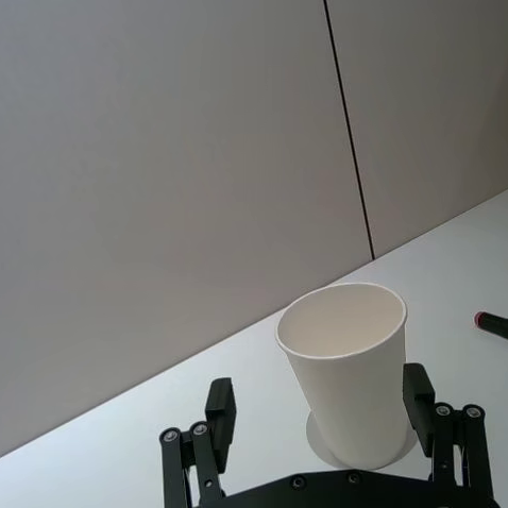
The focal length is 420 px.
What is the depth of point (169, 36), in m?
0.386
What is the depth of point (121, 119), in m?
0.381
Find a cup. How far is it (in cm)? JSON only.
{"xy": [340, 333], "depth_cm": 32.0}
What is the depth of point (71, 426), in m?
0.407
